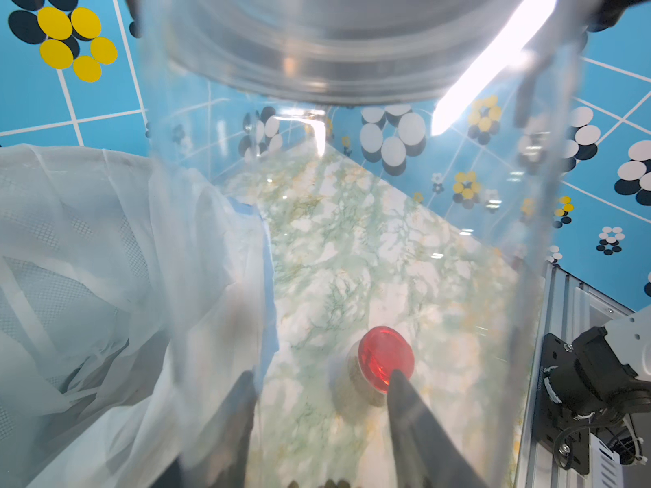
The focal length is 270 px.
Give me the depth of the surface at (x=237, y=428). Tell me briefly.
From where the picture was taken, the surface at (x=237, y=428) is about 79 mm away.
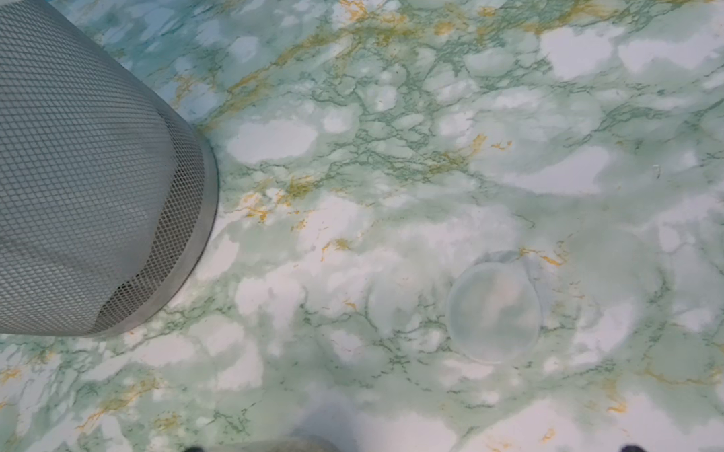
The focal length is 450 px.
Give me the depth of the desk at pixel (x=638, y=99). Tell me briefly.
From where the picture was taken, the desk at pixel (x=638, y=99) is about 275 mm away.
